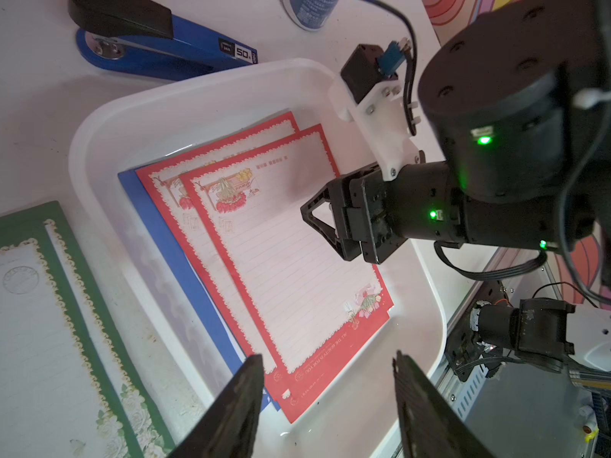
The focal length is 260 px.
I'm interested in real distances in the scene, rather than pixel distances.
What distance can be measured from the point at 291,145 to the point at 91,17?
189 millimetres

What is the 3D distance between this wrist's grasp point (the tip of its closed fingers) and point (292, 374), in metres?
0.22

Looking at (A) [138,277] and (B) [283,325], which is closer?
(A) [138,277]

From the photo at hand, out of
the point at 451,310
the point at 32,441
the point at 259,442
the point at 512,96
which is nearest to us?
the point at 512,96

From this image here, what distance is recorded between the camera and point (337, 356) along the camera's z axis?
31.0 centimetres

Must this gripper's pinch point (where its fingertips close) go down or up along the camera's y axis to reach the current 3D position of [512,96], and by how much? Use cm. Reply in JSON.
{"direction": "up", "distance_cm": 9.2}

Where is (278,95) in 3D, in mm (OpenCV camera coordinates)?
(-28, -135, 276)

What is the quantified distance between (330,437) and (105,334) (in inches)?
9.07

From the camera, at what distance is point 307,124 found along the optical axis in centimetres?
32.2

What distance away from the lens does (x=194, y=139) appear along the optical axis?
10.38 inches

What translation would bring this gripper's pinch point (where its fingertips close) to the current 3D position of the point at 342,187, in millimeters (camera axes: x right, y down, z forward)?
(21, -78, 97)

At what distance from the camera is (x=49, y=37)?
235mm

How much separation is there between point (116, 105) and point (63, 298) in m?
0.15

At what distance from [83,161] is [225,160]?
0.12 metres

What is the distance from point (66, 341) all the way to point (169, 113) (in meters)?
0.19

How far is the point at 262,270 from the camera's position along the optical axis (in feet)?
0.93

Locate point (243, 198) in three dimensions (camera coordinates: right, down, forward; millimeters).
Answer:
(-66, -31, 284)

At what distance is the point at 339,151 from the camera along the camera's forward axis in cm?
32.8

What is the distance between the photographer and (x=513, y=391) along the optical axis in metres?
0.46

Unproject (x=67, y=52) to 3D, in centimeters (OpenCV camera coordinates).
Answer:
(-20.5, -14.4, 23.9)

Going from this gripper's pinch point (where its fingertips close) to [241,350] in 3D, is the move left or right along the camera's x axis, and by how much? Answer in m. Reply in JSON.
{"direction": "left", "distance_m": 0.072}

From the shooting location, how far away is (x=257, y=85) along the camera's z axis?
243 millimetres

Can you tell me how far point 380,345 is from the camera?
0.33m

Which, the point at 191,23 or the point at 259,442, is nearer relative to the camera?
the point at 191,23

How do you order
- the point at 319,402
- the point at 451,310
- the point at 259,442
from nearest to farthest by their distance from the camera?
the point at 259,442 < the point at 319,402 < the point at 451,310

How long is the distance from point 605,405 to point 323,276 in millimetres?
842

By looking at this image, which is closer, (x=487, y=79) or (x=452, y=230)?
(x=487, y=79)
